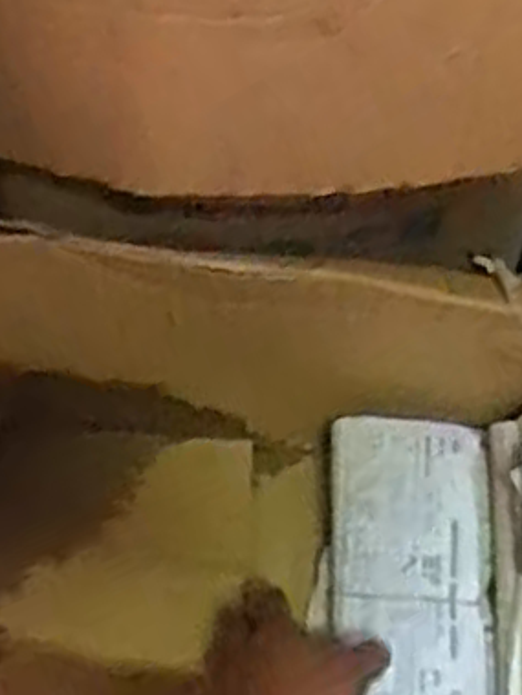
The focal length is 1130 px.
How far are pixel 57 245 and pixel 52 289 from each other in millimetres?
45

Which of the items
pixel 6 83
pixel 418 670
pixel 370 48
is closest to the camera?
pixel 370 48

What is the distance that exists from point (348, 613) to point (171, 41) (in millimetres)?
379

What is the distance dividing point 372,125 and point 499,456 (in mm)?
277

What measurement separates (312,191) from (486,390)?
0.228 metres

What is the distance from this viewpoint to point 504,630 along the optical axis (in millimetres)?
720

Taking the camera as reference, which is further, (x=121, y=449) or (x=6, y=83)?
(x=121, y=449)

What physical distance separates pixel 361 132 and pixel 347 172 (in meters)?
0.030

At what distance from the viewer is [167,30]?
52.5 cm

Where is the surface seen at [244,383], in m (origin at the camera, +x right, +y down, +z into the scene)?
(-0.012, 0.024, 0.798)

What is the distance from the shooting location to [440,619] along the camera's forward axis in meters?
0.721

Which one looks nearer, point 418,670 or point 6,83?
point 6,83

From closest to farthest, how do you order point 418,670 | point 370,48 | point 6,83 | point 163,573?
point 370,48 → point 6,83 → point 418,670 → point 163,573

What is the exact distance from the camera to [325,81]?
531 millimetres

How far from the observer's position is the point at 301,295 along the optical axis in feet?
2.366

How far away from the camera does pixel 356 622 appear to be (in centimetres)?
72.1

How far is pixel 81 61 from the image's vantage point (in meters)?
0.565

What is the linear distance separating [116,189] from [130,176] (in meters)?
0.014

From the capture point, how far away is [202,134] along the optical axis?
57.7cm

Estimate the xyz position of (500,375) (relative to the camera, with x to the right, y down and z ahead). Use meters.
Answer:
(0.156, 0.018, 0.745)

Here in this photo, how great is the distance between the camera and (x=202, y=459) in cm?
82.6

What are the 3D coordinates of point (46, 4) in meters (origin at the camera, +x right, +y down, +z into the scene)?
(-0.105, -0.169, 0.539)

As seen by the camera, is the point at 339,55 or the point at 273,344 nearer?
the point at 339,55
